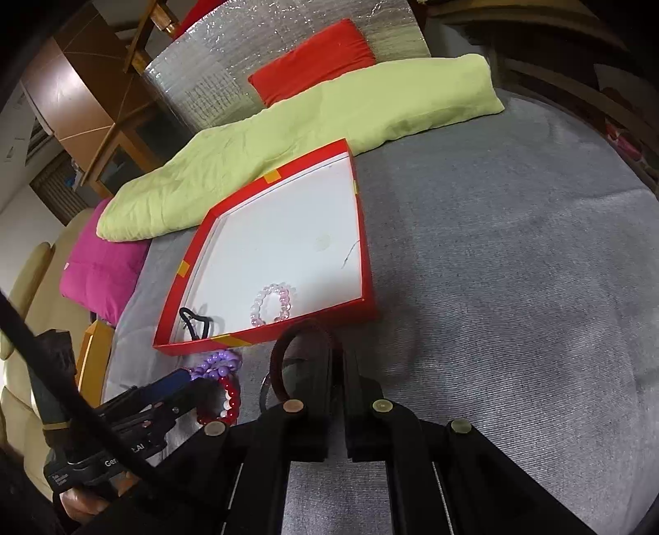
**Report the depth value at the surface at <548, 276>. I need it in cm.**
13.3

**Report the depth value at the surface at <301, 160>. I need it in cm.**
33.1

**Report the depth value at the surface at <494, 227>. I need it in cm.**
17.5

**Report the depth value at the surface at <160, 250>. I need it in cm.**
48.7

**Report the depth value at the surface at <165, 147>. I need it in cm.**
73.9

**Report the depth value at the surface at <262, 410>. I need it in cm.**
17.5

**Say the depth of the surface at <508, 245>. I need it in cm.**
16.1

